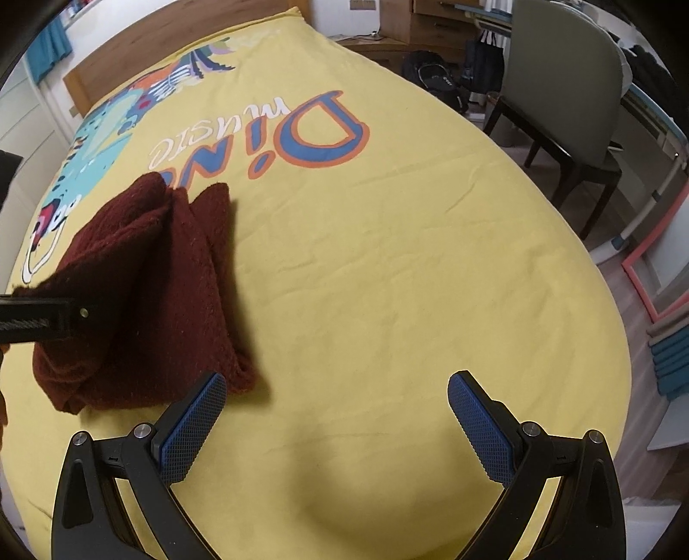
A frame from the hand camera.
Of the point at (x=251, y=86) and the point at (x=305, y=369), the lower depth value goes to the point at (x=305, y=369).
From the viewpoint of this photo, the point at (x=247, y=333) is 20.5 centimeters away.
The camera depth at the point at (x=431, y=103) is 37.4 centimeters.
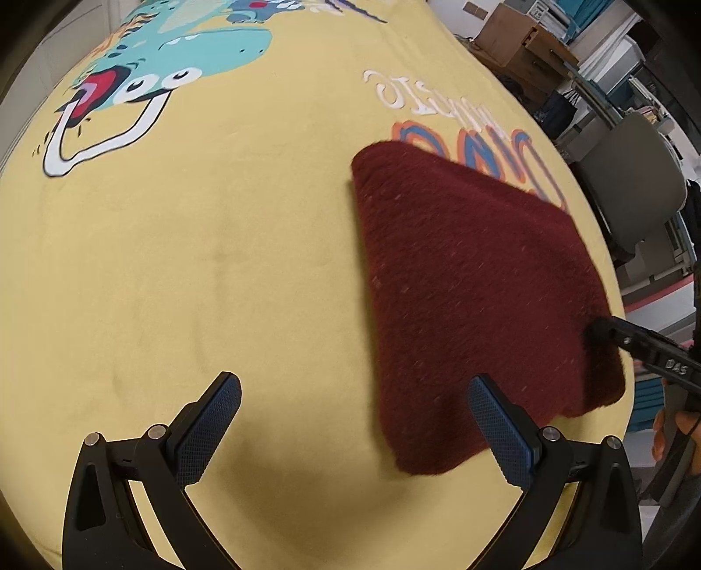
Of the point at (x=381, y=518) and the point at (x=516, y=136), the lower depth value goes to the point at (x=381, y=518).
From the viewpoint of this photo, the point at (x=372, y=79) is 29.9 centimeters away.
The camera depth at the point at (x=438, y=447) is 14.5 centimeters.
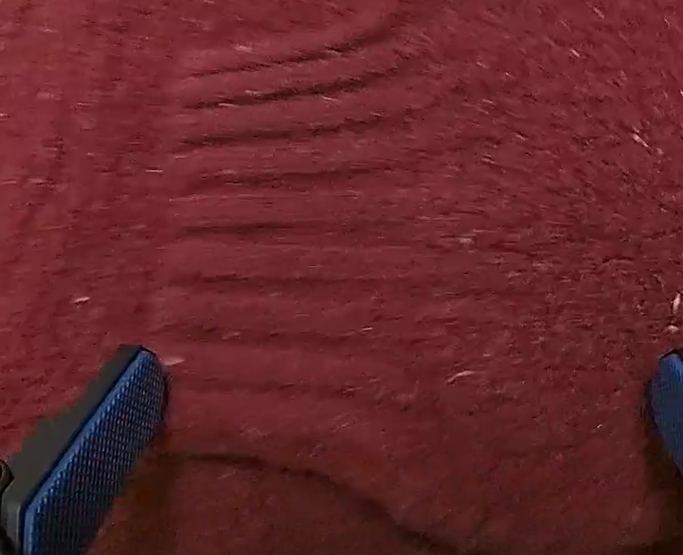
From the viewpoint of this photo, the point at (x=355, y=294) is 12.2 centimeters away.
The camera depth at the point at (x=471, y=311) is 11.7 centimeters.
